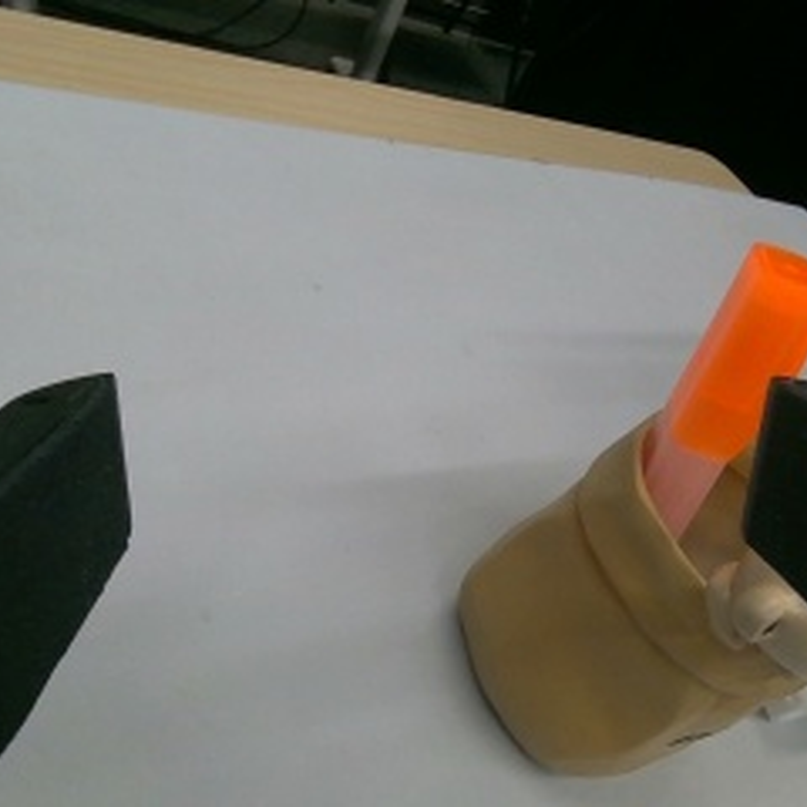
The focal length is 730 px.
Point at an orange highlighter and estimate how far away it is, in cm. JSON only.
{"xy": [758, 341], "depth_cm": 13.9}
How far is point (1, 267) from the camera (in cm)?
22.8
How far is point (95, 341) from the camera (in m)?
0.23
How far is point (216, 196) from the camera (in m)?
0.29
